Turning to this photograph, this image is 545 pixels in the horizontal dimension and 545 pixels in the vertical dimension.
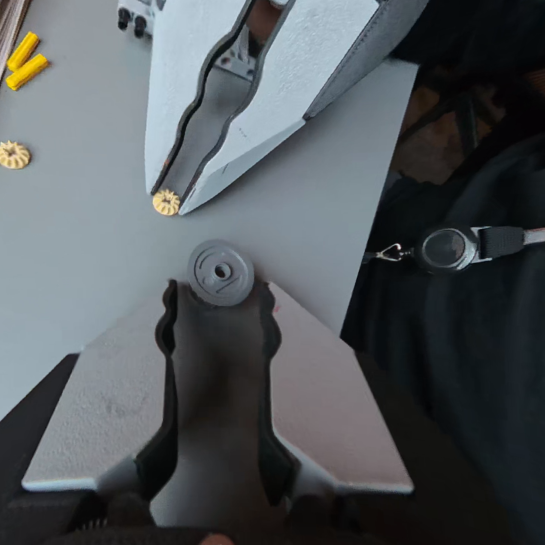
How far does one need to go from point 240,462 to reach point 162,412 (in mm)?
86

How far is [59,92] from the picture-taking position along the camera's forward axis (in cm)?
16.4

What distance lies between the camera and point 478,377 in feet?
0.701

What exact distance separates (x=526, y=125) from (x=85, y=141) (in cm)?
45.8

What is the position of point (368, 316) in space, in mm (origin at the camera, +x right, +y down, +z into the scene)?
(71, 37, 277)

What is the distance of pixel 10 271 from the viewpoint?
4.96 inches

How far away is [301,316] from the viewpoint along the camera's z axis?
110 mm

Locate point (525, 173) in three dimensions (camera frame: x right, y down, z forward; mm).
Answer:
(153, -57, 253)

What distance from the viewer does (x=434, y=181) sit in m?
1.459

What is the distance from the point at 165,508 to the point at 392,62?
32.4 cm

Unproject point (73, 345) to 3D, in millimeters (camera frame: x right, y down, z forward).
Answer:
(-81, 30, 127)

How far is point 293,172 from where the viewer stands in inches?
8.36

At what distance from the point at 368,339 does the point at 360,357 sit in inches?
7.33

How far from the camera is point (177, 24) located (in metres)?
0.131

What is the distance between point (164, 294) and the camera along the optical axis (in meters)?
0.116

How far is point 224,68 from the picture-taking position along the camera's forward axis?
216 millimetres
